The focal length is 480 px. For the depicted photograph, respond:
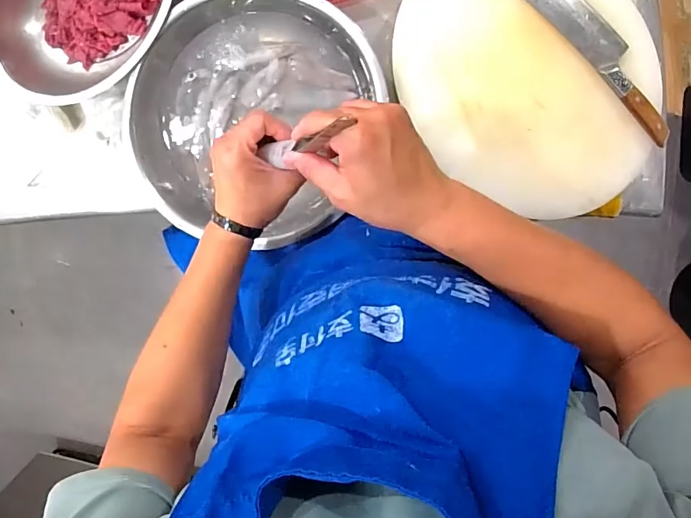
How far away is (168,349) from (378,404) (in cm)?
24.6

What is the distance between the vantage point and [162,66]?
570 mm

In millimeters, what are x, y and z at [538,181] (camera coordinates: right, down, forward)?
(243, -98, 558)

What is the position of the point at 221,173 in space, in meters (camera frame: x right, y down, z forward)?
(-0.114, -0.081, 0.433)

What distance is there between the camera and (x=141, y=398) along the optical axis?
1.365ft

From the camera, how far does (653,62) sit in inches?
19.33

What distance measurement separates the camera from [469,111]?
1.817 feet

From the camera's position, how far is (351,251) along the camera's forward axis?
472 millimetres

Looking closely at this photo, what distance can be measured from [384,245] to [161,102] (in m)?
0.37

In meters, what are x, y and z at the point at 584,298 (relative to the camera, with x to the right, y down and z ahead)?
(0.184, 0.027, 0.330)

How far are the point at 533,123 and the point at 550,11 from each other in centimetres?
14.7

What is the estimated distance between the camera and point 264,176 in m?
0.44

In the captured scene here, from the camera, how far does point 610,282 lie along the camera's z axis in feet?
1.09

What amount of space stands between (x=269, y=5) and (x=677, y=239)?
55.91 inches

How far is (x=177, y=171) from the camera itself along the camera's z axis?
0.61 m

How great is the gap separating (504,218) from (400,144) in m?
0.10

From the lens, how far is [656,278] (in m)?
1.26

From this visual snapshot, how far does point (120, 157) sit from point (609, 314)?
0.59 meters
